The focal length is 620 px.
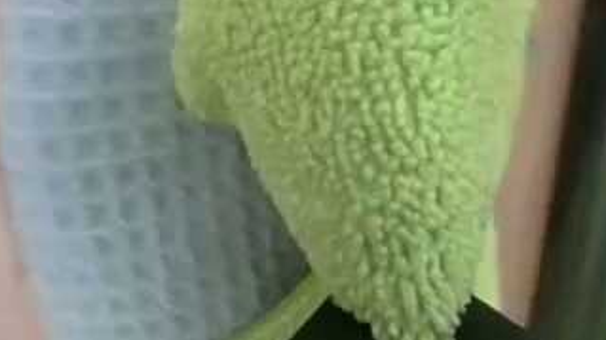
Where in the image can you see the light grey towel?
[99, 152]

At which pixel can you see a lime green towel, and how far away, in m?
(373, 94), 0.080 m

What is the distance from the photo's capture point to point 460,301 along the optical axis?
0.081 meters

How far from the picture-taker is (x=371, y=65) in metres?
0.080

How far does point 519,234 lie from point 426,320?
0.456 feet

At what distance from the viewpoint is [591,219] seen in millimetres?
206

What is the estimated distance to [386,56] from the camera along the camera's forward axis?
0.262 ft

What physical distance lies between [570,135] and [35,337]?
0.566ft

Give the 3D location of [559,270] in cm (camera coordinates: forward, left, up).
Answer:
(21.4, -9.1, -3.6)

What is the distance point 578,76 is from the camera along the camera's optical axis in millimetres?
192

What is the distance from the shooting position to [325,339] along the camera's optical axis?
0.264 ft

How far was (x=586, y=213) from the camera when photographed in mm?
206

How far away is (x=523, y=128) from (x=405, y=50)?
0.125m

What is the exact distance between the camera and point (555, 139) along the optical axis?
19.7 cm

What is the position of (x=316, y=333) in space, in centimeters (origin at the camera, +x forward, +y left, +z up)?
(8.3, -0.2, -2.2)
